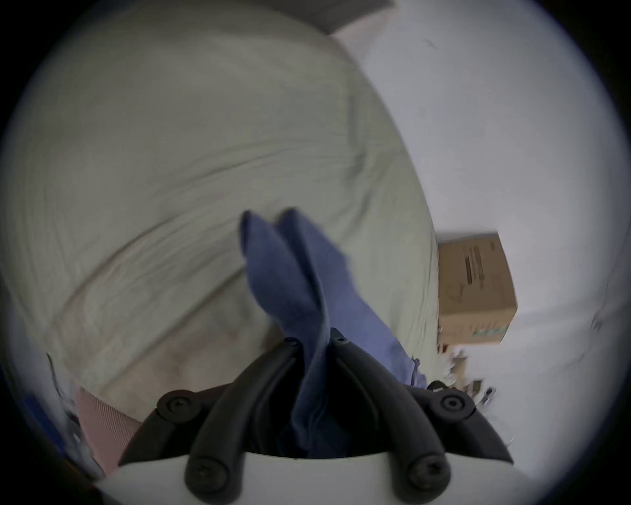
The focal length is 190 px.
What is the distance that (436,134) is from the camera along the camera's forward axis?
0.711m

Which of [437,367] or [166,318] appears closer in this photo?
[166,318]

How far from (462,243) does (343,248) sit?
4.387ft

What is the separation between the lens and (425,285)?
568 millimetres

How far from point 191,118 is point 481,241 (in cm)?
153.7

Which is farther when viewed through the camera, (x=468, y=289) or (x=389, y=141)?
(x=468, y=289)

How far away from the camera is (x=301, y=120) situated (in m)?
0.194

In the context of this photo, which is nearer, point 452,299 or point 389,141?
point 389,141

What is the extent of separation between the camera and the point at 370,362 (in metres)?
0.069

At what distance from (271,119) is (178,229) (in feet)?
0.478

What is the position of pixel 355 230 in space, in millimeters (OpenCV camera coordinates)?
(53, -30, 249)

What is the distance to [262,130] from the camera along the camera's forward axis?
14.9cm

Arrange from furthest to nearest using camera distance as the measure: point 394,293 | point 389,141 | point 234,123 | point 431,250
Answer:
point 431,250
point 389,141
point 394,293
point 234,123

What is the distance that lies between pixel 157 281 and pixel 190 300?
0.076ft

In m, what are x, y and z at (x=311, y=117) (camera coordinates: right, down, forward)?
(-0.006, -0.184, 0.211)

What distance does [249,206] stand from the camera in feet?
0.446

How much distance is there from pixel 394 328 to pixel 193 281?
33.7 cm

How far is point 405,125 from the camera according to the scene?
0.754 m

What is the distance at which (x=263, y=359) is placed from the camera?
0.241ft

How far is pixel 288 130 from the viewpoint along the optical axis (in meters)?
0.176

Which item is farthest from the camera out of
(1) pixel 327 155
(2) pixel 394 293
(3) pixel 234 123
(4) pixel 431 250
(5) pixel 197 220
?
(4) pixel 431 250

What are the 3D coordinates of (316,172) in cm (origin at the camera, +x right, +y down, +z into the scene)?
(0.1, -9.3, 20.3)
